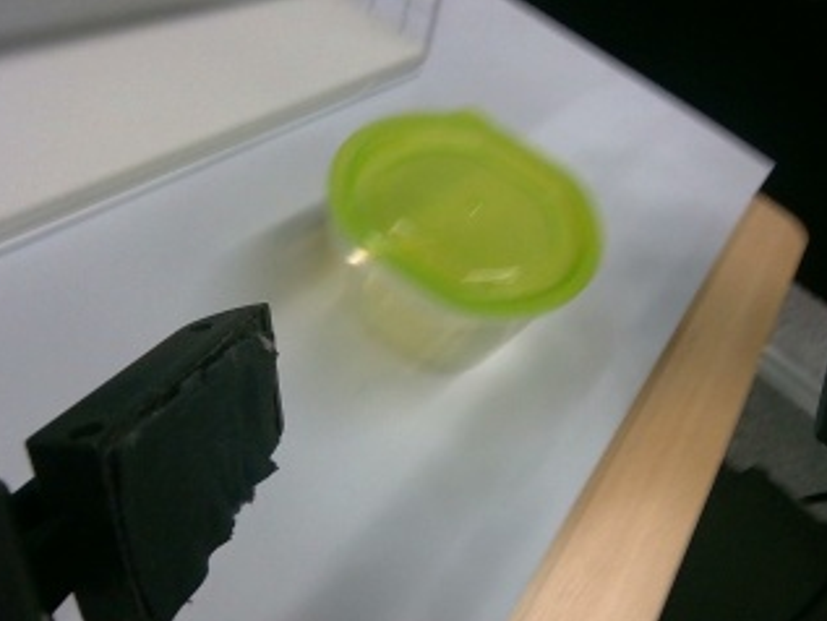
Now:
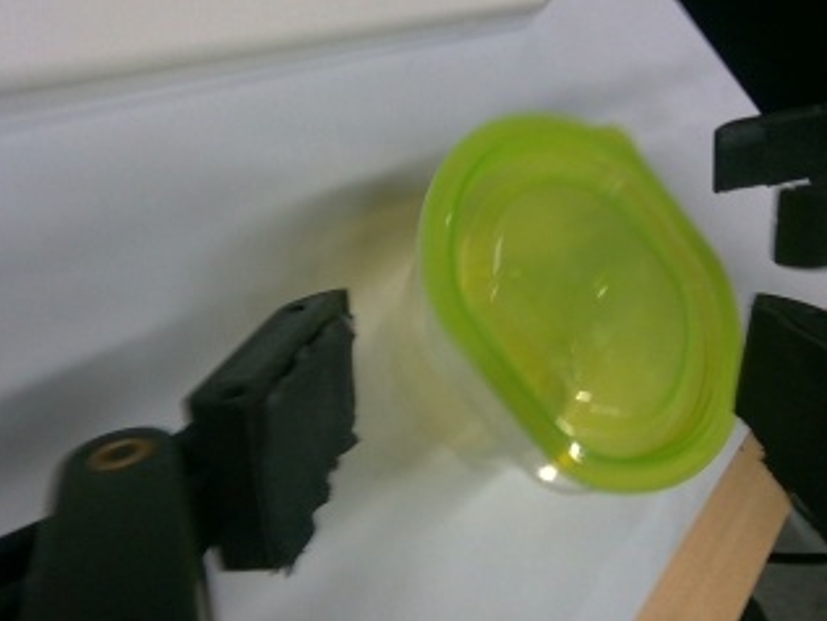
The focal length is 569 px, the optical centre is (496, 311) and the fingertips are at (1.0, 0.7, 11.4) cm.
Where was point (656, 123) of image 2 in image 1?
[545, 120]
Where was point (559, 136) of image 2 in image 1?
[418, 126]
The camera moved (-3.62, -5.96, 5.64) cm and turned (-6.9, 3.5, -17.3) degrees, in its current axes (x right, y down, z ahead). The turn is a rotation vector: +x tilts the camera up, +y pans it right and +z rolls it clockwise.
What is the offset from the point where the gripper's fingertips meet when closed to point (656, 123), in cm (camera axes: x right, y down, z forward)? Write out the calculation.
In image 1: (545, 120)
Lens distortion: small
With the camera's turn undone = (545, 120) rotated by (6.9, -3.5, 17.3) degrees = (579, 62)
Shift in x = 579 - 656 = -77 px
Pixels from centre = 579 - 496 = 83 px
Depth = (focal length × move right - pixels from centre × move ahead) / shift = (569 × (-3.62) - 83 × 5.64) / (-77) = (-2059.78 - 468.12) / (-77) = -2527.9 / (-77) = 32.8 cm
Right of the camera = (x - centre x) × depth / focal length = (656 - 496) × 32.8 / 569 = 9.2 cm
Down from the camera = (y - centre y) × depth / focal length = (123 - 311) × 32.8 / 569 = -10.8 cm
Offset = (right, down, depth) - fingertips = (9.2, -10.8, 32.8) - (1.0, 0.7, 11.4) = (8.2, -11.5, 21.4) cm
Would closing now pinch that exact spot? no
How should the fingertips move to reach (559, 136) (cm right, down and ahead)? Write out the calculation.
In image 1: (418, 126)
Lens distortion: small
With the camera's turn undone = (418, 126) rotated by (6.9, -3.5, 17.3) degrees = (451, 25)
Shift in y = 25 - 136 = -111 px
Pixels from centre = 25 - 311 = -286 px
Depth = (focal length × move down - pixels from centre × move ahead) / shift = (569 × (-5.96) - (-286) × 5.64) / (-111) = (-3391.24 - (-1613.04)) / (-111) = -1778.2 / (-111) = 16.0 cm
Right of the camera = (x - centre x) × depth / focal length = (559 - 496) × 16.0 / 569 = 1.8 cm
Down from the camera = (y - centre y) × depth / focal length = (136 - 311) × 16.0 / 569 = -4.9 cm
Offset = (right, down, depth) - fingertips = (1.8, -4.9, 16.0) - (1.0, 0.7, 11.4) = (0.8, -5.6, 4.6) cm
Would closing now pinch that exact spot? no
